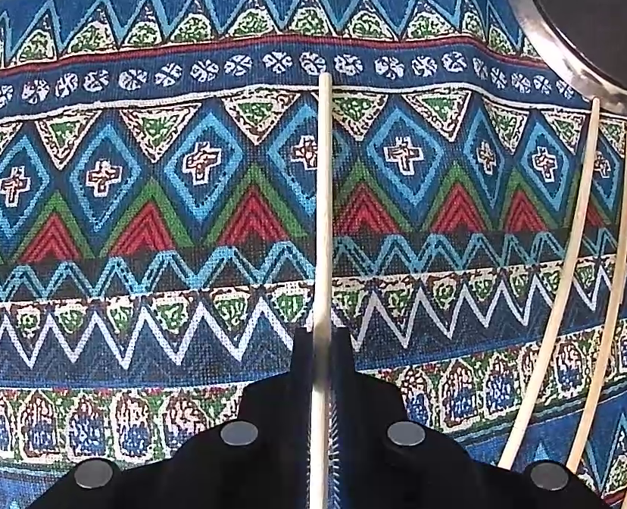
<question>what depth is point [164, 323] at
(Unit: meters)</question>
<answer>0.166 m or so.</answer>
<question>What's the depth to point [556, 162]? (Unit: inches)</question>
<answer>Maybe 8.2 in.</answer>
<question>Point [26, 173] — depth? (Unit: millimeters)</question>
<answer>Depth: 169 mm.</answer>
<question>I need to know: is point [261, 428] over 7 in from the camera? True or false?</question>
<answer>False</answer>
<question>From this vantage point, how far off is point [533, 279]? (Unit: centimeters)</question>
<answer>Looks like 19.2 cm.</answer>
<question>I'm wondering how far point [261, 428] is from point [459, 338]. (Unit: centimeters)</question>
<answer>It comes to 11.8 cm.</answer>
